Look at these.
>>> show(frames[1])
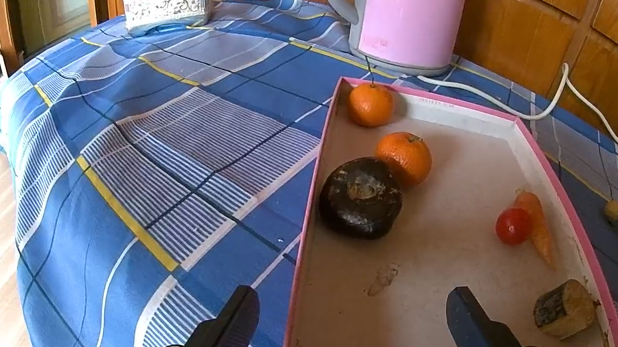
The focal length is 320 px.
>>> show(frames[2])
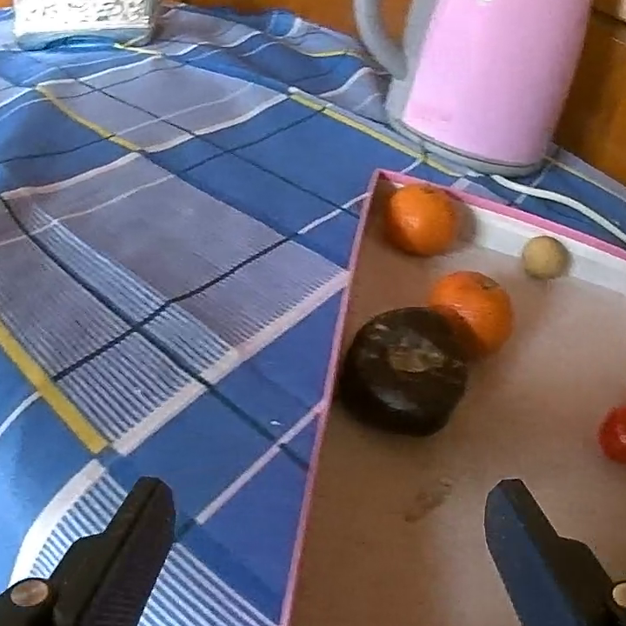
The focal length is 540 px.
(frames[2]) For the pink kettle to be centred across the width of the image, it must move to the left.
